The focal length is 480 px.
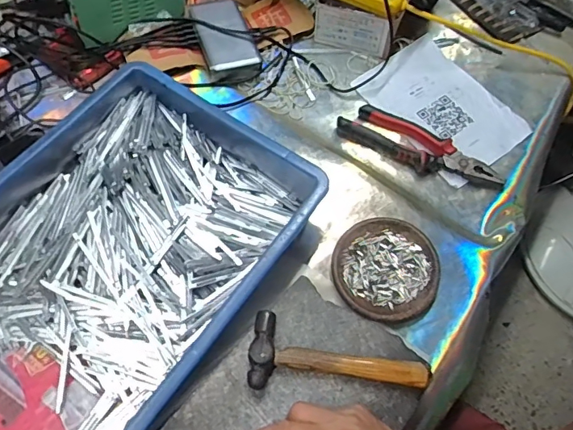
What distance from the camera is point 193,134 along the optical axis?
0.561m

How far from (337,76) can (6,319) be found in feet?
1.632

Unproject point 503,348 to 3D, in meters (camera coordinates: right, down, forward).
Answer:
(0.452, 0.275, 1.011)

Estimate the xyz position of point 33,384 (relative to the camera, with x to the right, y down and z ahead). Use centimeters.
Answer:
(-24.6, 16.4, 47.3)

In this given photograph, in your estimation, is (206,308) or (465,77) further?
(465,77)

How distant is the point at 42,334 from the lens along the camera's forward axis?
18.93 inches

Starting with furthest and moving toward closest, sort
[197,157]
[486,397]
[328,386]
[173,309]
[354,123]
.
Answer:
[486,397] > [354,123] > [197,157] > [173,309] > [328,386]

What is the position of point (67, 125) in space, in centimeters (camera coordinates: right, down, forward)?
(-24.4, -10.0, 52.3)

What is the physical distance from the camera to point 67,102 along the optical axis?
2.064 feet

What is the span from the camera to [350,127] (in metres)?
0.609

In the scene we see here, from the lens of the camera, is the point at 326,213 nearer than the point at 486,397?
Yes

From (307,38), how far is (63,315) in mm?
486

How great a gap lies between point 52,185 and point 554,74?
687 mm

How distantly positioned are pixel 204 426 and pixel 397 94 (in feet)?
1.560

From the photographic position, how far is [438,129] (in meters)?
0.628

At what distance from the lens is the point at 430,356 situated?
49.5 centimetres

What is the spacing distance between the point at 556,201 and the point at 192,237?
0.933m

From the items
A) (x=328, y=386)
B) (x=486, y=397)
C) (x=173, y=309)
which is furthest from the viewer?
(x=486, y=397)

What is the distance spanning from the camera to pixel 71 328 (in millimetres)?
479

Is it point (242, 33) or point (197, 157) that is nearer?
point (197, 157)

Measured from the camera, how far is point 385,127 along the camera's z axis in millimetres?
622

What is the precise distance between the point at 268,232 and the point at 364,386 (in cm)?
18.6

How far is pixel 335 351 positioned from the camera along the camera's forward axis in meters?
0.442
